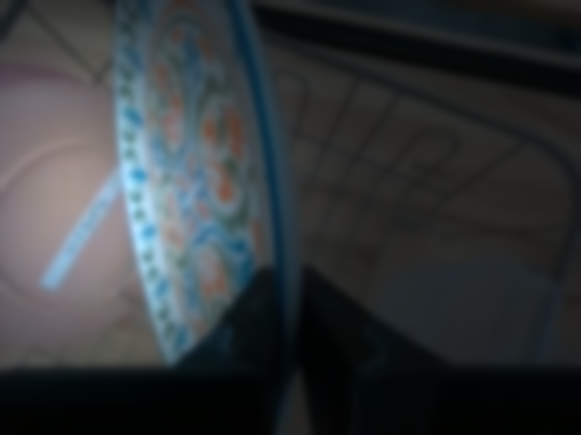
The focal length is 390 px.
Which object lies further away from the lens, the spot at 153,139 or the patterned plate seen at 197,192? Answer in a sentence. Of the pair the spot at 153,139 and the patterned plate seen at 197,192, the one farther out is the spot at 153,139.
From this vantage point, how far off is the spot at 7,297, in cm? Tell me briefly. The spot at 7,297 is at a depth of 22.3 cm.
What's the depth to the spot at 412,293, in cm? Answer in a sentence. Measured from the camera, the spot at 412,293 is 36.5 cm away.
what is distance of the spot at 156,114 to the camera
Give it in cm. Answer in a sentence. The camera's distance to the spot at 156,114 comes out to 18.2 cm.
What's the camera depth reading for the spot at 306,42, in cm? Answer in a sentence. From where the picture was taken, the spot at 306,42 is about 39.7 cm away.
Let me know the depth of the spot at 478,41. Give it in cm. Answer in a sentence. Measured from the camera, the spot at 478,41 is 40.0 cm away.
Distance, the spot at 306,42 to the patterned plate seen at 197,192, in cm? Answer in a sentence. The real-world distance between the spot at 306,42 and the patterned plate seen at 197,192 is approximately 29.4 cm.
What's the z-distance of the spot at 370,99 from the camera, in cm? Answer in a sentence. The spot at 370,99 has a depth from the camera of 39.3 cm.
